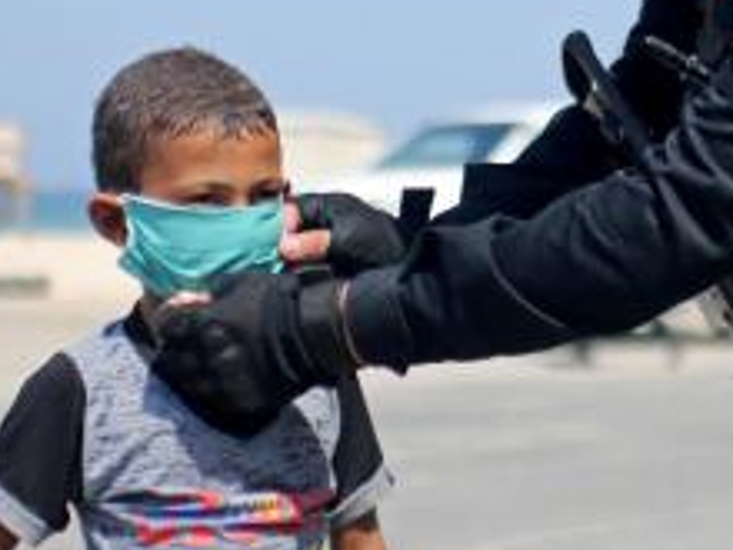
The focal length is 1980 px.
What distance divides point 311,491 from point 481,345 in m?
0.48

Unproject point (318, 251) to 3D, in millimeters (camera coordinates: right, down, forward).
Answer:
(-58, -29, 2451)

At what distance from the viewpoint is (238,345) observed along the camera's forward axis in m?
2.17

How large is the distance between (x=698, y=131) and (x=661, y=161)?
5 cm

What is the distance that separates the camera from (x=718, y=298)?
95.1 inches

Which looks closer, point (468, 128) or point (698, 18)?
point (698, 18)

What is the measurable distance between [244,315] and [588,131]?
0.61m

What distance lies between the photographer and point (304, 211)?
254 centimetres

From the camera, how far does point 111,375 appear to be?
2.41 m

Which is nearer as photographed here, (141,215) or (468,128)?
(141,215)

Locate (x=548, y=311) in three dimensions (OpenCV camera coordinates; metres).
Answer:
(0.19, 0.04, 2.03)

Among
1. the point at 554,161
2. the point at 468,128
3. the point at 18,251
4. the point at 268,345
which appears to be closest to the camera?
the point at 268,345

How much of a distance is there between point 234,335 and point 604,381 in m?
10.3

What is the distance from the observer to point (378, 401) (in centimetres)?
1096

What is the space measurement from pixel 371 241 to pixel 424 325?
1.35ft

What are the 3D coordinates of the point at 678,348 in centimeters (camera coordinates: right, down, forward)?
(231, 55, 1460)

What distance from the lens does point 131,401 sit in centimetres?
239

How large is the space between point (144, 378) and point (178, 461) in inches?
4.4

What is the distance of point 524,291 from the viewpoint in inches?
80.0

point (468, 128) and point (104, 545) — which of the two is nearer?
point (104, 545)

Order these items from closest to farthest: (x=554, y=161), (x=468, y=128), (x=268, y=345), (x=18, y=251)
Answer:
(x=268, y=345) → (x=554, y=161) → (x=468, y=128) → (x=18, y=251)

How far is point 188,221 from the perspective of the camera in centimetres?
237

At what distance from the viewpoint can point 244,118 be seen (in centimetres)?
242
